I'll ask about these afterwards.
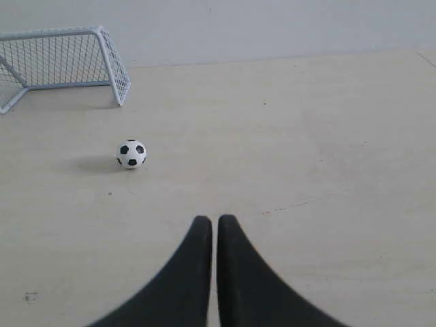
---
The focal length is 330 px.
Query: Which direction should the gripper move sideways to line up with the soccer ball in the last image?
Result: left
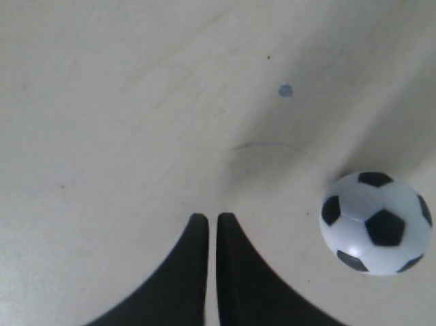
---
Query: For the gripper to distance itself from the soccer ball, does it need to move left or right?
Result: left
